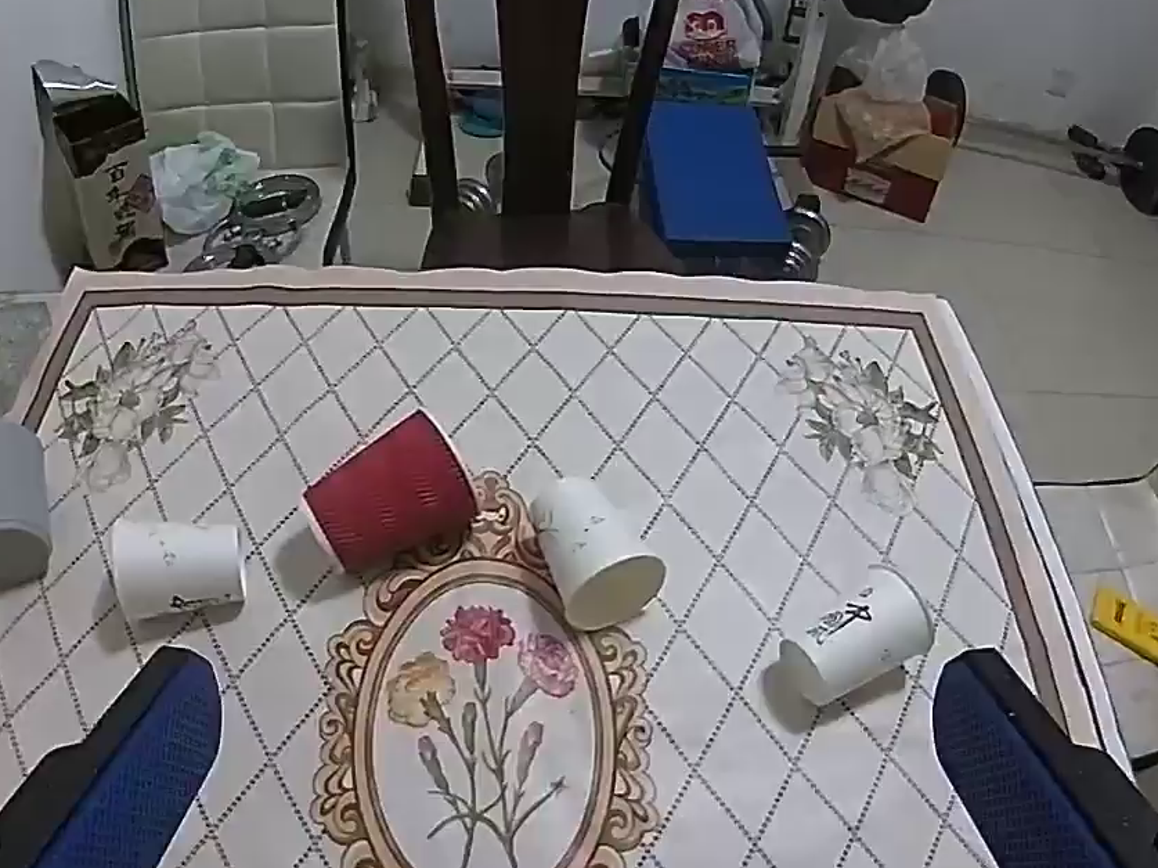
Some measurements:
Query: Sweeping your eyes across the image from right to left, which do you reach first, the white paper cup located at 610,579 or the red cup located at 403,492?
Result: the white paper cup
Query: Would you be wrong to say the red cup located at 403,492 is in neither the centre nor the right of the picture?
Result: no
